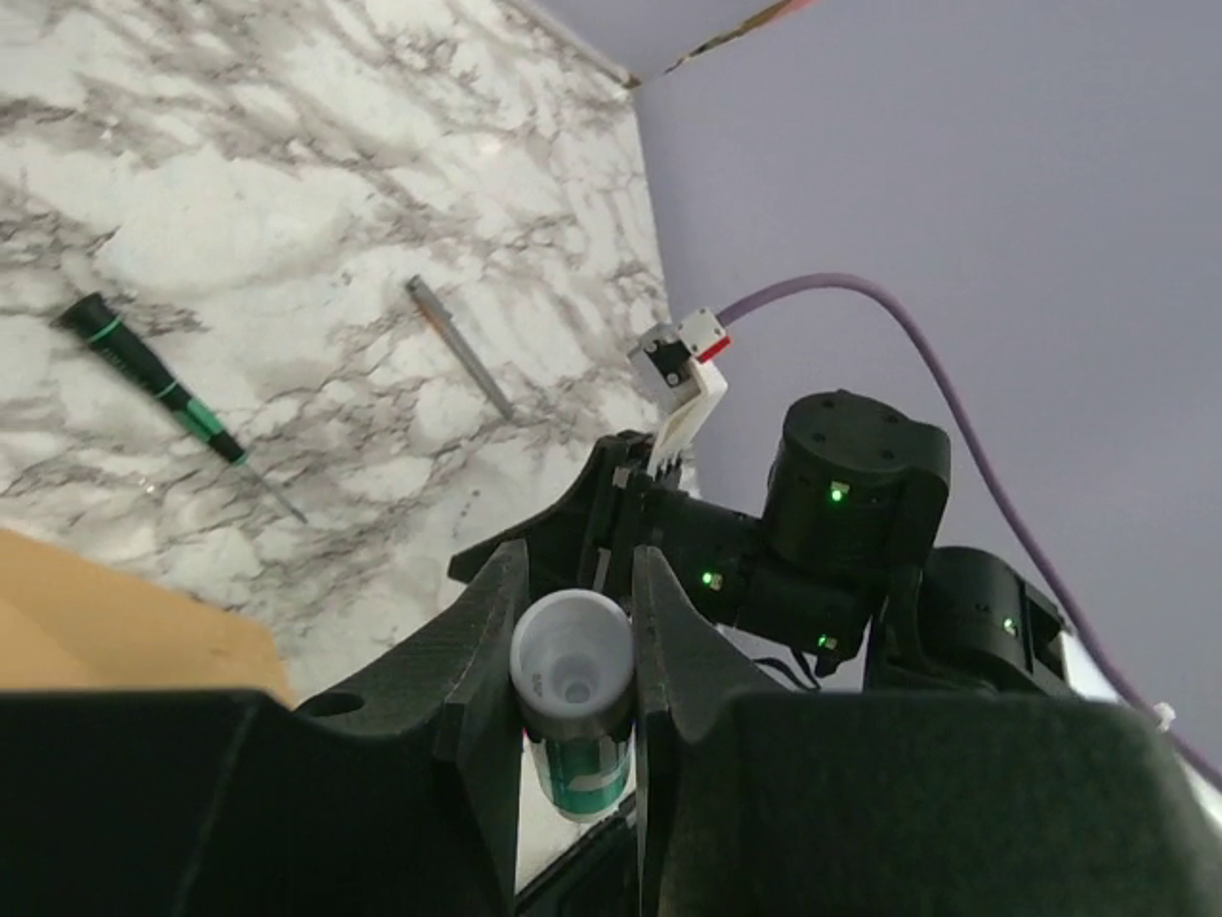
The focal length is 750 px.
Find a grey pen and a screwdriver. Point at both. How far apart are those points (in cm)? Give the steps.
Grey pen: at (426, 300), depth: about 50.8 cm
Screwdriver: at (96, 323), depth: about 32.0 cm
Difference in the image plane: about 10.8 cm
Depth difference = 50.8 - 32.0 = 18.8 cm
Distance = sqrt(difference in the image plane^2 + depth difference^2) = sqrt(10.8^2 + 18.8^2) = 21.7 cm
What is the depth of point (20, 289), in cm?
31.0
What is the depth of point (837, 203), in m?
0.786
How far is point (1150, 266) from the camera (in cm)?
64.7
